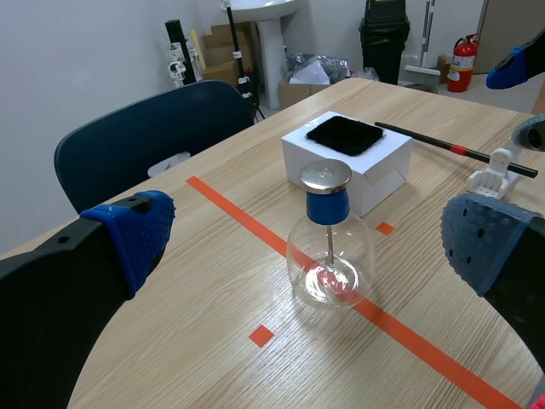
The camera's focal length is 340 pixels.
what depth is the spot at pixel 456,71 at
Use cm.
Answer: Maybe 232.8 centimetres.
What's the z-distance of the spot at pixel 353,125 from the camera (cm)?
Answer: Close to 50.0 centimetres.
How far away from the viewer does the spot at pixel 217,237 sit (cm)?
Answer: 47.6 centimetres.
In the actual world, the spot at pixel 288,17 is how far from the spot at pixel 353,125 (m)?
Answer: That's roughly 2.312 metres.
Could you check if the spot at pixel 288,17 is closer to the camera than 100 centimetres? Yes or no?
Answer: no
